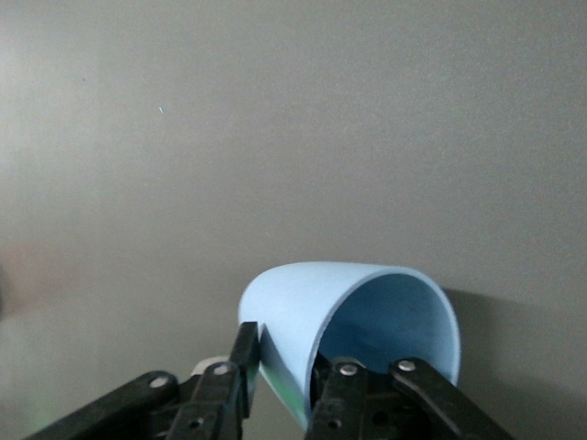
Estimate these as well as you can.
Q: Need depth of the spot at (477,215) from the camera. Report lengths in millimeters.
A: around 175 mm
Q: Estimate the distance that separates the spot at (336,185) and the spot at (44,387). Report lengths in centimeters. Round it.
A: around 63 cm
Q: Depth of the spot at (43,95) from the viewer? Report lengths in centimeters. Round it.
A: around 53 cm
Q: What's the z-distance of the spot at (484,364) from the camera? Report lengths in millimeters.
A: around 175 mm
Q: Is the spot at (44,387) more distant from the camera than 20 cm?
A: yes
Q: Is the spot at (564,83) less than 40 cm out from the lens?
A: yes
